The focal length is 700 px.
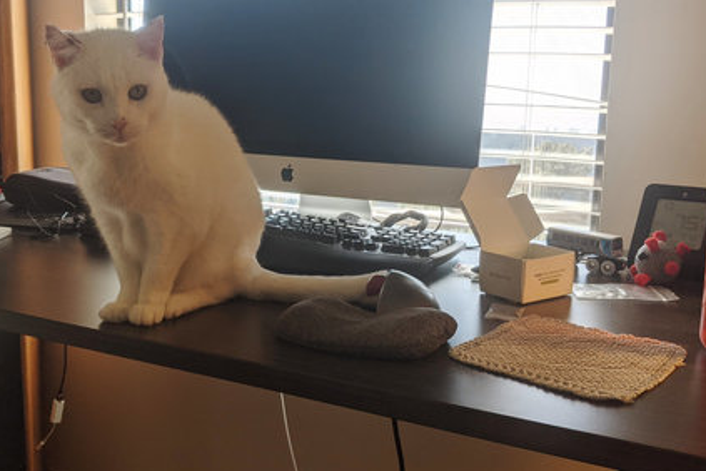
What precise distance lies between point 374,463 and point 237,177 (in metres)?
0.79

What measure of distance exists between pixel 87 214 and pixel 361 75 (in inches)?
20.2

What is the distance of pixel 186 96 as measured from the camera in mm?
850

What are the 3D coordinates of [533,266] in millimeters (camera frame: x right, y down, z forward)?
(207, 35, 824)

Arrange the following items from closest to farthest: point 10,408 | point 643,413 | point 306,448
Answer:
point 643,413 → point 10,408 → point 306,448

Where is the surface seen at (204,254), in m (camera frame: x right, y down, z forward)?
(-0.17, 0.02, 0.79)

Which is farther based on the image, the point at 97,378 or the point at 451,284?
the point at 97,378

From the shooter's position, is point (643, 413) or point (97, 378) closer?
point (643, 413)

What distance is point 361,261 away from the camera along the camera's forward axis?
900 millimetres

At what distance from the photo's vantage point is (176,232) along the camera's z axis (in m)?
0.76

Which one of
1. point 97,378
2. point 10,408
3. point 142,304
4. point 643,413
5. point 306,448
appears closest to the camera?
point 643,413

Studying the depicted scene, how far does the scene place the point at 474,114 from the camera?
1.00 meters

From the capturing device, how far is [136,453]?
1.71 m

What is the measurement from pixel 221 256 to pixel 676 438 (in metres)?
0.49

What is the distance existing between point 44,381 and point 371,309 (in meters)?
1.35

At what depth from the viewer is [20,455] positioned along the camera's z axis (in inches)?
46.5

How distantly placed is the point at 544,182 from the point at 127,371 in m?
1.06

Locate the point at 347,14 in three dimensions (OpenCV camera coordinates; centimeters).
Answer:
(-1, -34, 108)

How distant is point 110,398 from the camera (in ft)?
5.69

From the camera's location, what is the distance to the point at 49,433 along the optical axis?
69.5 inches

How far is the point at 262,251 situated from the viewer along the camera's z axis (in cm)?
96

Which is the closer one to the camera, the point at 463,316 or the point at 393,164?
the point at 463,316

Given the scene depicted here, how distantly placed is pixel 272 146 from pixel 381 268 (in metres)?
0.36
